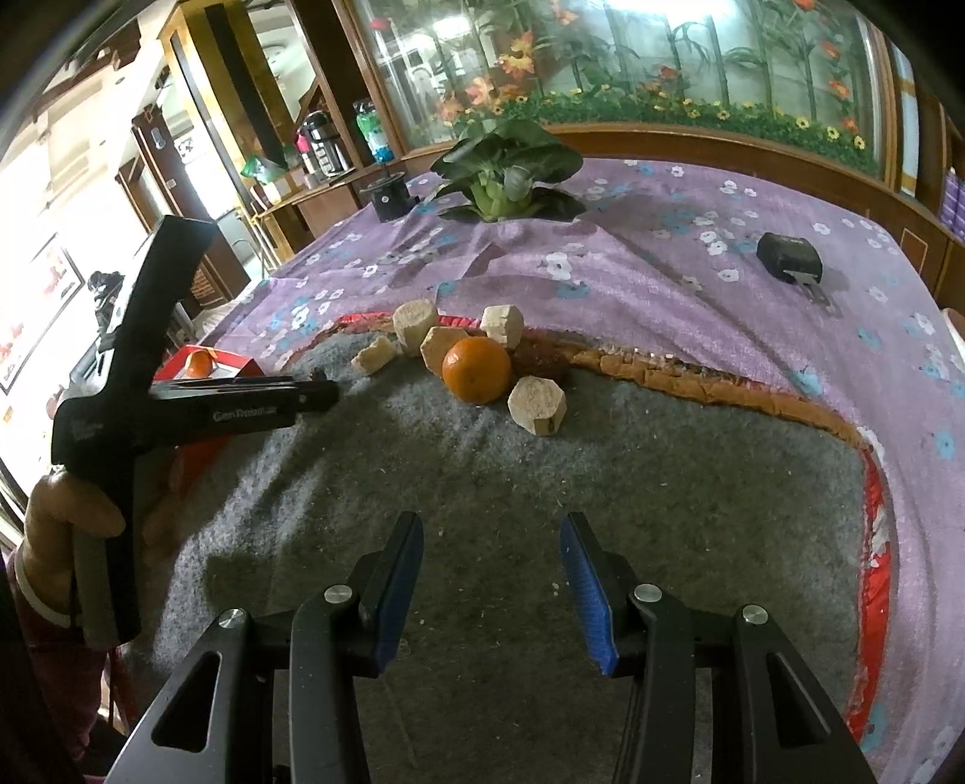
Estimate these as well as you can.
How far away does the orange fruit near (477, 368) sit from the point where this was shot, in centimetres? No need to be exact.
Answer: 17 centimetres, roughly.
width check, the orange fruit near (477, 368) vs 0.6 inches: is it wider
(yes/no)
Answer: Yes
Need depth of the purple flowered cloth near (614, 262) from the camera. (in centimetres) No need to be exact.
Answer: Approximately 22 centimetres.
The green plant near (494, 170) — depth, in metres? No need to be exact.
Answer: About 0.30 metres from the camera.
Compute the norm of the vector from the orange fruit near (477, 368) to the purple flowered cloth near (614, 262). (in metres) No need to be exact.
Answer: About 0.13 metres.
